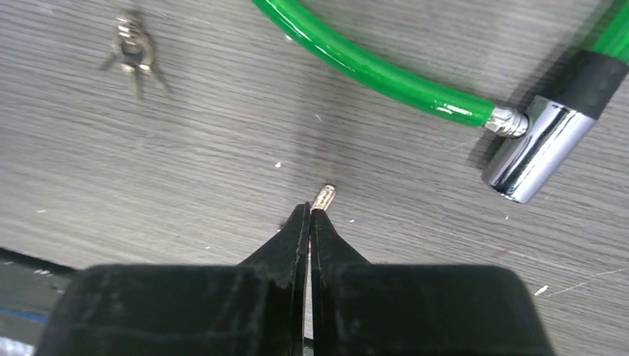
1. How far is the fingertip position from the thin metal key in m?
0.111 meters
